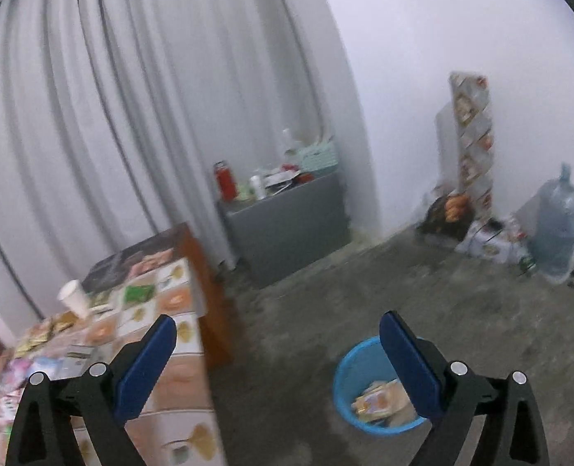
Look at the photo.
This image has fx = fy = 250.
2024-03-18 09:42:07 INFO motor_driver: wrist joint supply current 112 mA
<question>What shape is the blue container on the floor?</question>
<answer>Round, with an open top.</answer>
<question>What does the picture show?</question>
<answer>A room with a grey floor, a cluttered table beside pale curtains, a grey cabinet, and a blue container on the floor, with dark gripper fingers in front.</answer>
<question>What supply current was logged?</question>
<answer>The logged supply current was 112 mA.</answer>
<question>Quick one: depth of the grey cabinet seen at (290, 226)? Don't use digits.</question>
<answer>one thousand one hundred sixty-one millimetres</answer>
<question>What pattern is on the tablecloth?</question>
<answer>It has a checked pattern of tan and white squares with printed motifs.</answer>
